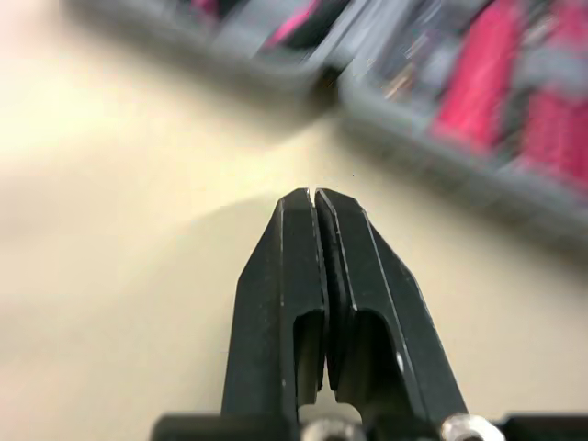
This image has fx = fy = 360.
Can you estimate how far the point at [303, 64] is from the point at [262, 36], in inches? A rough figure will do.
~1 inch
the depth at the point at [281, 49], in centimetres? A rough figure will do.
~14 centimetres
